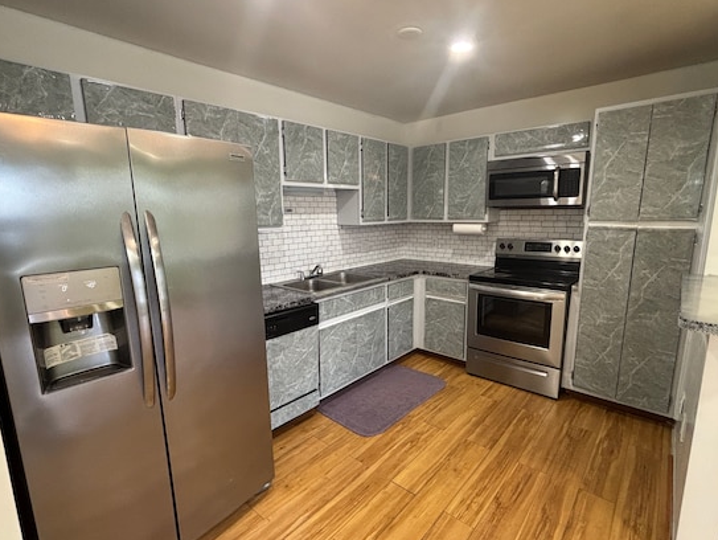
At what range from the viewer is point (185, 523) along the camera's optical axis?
5.40ft

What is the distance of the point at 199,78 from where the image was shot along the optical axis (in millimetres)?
2605

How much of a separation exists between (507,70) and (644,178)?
1.24 metres

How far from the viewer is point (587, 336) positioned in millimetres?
2833

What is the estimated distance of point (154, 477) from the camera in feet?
4.98

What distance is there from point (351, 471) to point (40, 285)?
185cm

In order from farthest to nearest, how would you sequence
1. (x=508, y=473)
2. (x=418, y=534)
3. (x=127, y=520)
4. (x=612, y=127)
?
(x=612, y=127) → (x=508, y=473) → (x=418, y=534) → (x=127, y=520)

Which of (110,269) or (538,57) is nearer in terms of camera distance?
(110,269)

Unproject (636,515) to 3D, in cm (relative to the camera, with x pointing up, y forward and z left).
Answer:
(-127, 183, -144)

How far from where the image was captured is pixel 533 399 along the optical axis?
9.86ft

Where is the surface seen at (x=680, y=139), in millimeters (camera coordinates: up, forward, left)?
(847, 2364, -2097)

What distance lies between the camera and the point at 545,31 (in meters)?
2.13

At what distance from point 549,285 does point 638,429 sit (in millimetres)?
1174

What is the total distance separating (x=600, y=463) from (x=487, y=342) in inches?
49.2

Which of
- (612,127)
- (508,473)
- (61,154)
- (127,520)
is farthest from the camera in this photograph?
(612,127)

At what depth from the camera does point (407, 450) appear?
2389 millimetres

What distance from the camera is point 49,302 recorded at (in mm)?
1220

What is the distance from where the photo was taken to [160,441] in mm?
1525

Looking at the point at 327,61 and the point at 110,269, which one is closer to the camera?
the point at 110,269

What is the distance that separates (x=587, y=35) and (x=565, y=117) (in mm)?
1192

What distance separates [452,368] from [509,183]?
1.84 metres

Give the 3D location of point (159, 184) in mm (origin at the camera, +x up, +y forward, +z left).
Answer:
(338, 1470, 797)

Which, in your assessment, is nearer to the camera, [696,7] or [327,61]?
[696,7]
